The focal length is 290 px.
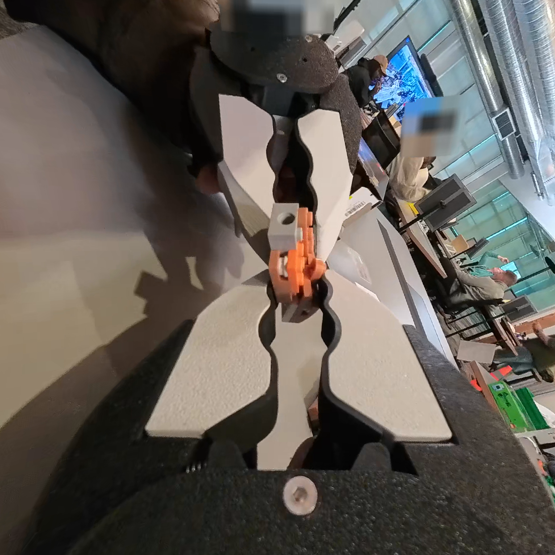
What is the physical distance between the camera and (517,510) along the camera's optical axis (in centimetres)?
4.7

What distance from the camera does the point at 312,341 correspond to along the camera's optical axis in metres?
0.26

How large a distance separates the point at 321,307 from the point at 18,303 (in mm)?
122

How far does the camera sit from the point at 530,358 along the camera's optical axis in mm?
3845

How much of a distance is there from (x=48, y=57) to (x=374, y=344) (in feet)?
0.88

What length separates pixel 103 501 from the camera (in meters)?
0.05

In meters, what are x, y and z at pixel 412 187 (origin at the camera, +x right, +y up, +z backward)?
(1.007, 0.657, -2.090)

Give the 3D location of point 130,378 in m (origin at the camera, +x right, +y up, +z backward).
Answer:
(-0.037, -0.026, -0.077)

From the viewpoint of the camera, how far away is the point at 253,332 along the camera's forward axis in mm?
90

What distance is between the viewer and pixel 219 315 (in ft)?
0.32

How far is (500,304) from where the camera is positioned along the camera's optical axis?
3.41 m

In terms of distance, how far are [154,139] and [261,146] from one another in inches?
5.23

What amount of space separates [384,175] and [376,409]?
63.2 centimetres

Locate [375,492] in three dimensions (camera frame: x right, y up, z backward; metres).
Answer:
(0.017, -0.037, -0.048)

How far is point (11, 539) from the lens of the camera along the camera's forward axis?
0.09 meters

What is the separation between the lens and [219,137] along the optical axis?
148mm

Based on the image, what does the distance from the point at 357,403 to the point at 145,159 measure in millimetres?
223

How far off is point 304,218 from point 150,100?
0.634 ft
